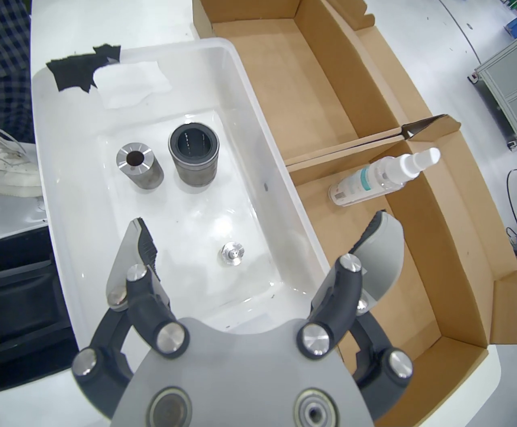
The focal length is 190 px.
(1) With the camera turned upside down around its lens axis, which side of the slotted steel cylinder near (139, 165) would the white spray bottle near (380, 182) be on, left or right?
Options: right | left
Solution: left
(2) Using only one horizontal arrow key, which one, left or right, walks a crosshair from the slotted steel cylinder near (139, 165) onto the white spray bottle near (380, 182)?
Options: right | left
Solution: right
(3) If the items were numbered upward starting from the bottom of the picture, which of the slotted steel cylinder near (139, 165) or the white label near (131, 82) gets the smaller number?
Options: the slotted steel cylinder | the white label
Solution: the slotted steel cylinder
